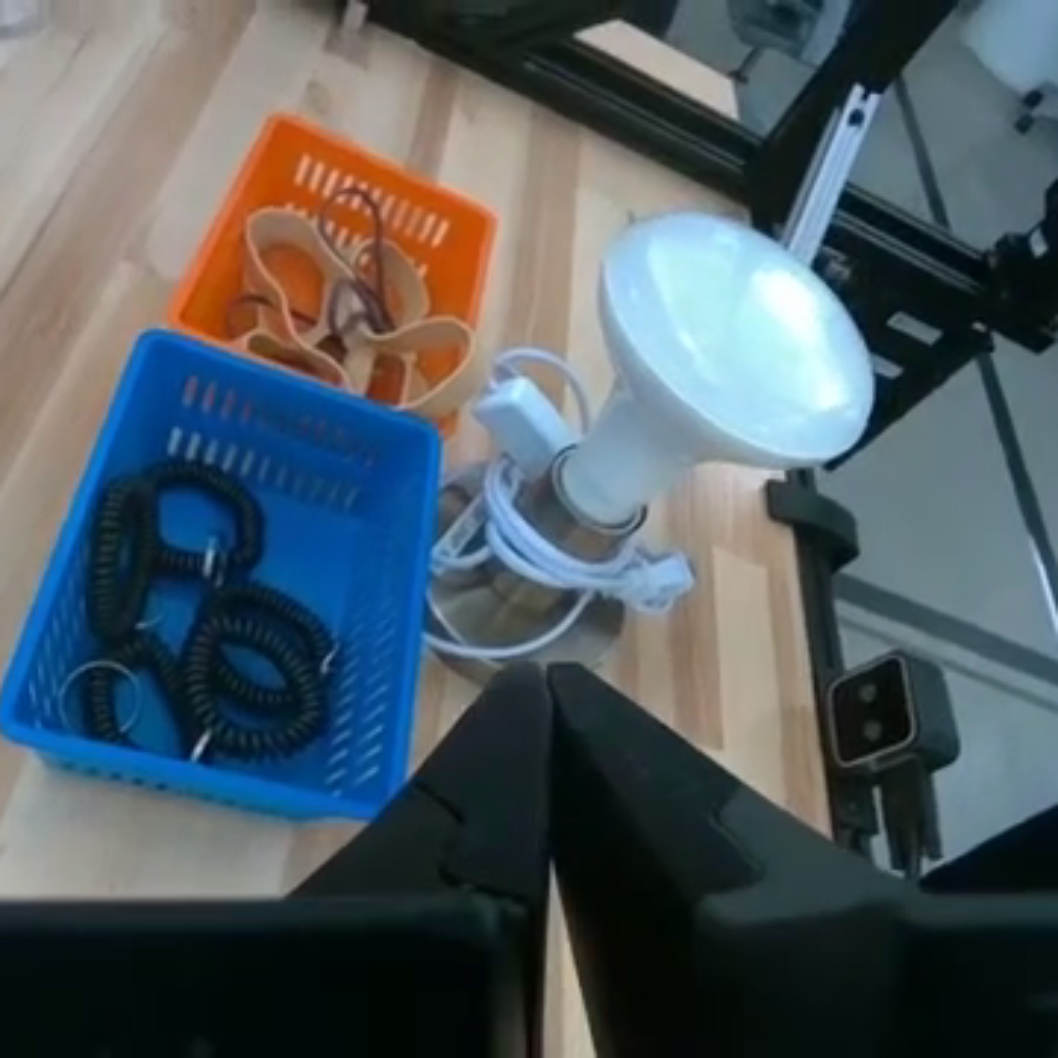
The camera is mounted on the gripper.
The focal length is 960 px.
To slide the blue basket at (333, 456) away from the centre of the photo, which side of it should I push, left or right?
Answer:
right
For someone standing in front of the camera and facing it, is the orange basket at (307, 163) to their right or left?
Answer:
right
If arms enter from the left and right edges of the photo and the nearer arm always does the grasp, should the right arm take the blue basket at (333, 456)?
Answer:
no
